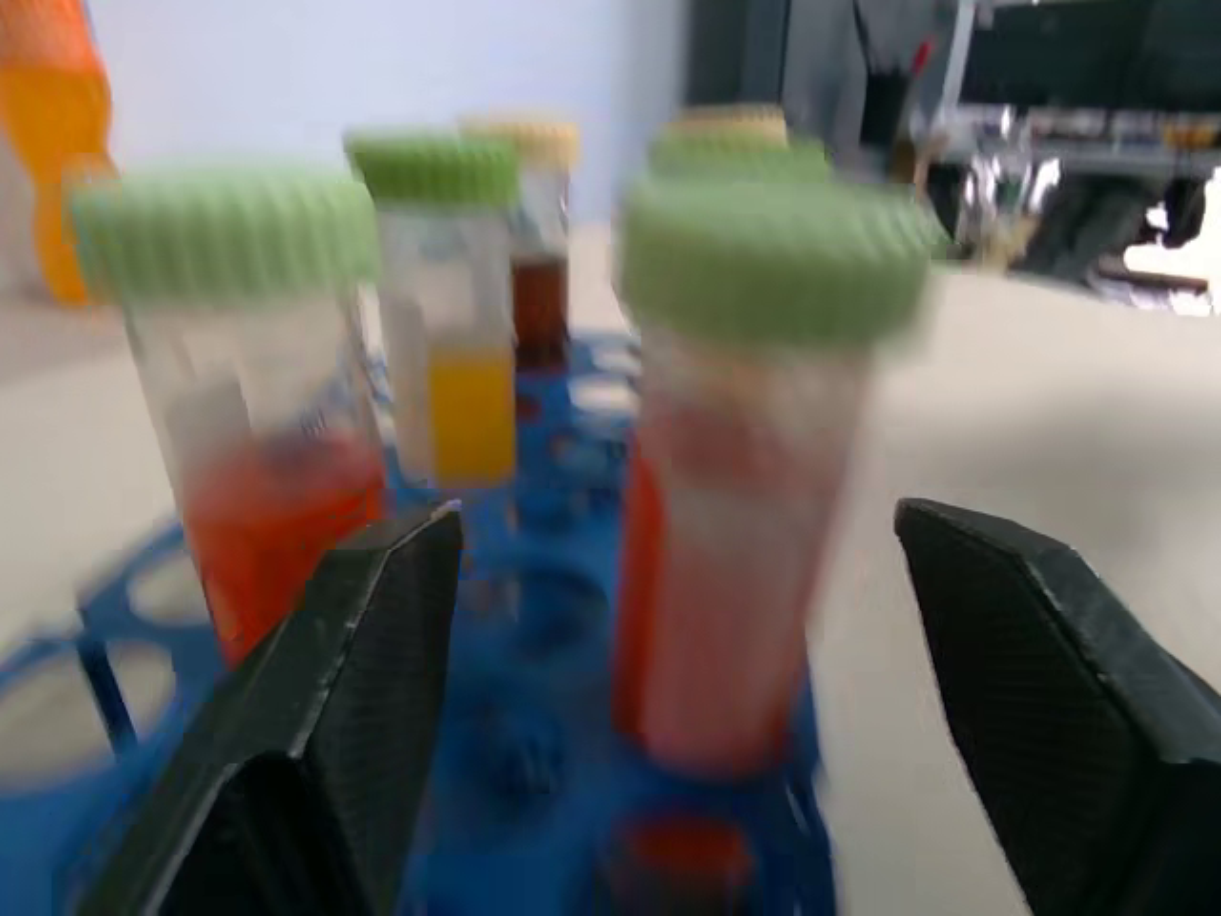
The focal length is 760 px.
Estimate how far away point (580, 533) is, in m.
0.161
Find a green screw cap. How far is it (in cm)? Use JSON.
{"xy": [727, 262], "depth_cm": 7.7}
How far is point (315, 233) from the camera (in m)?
0.092
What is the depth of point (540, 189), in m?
0.212
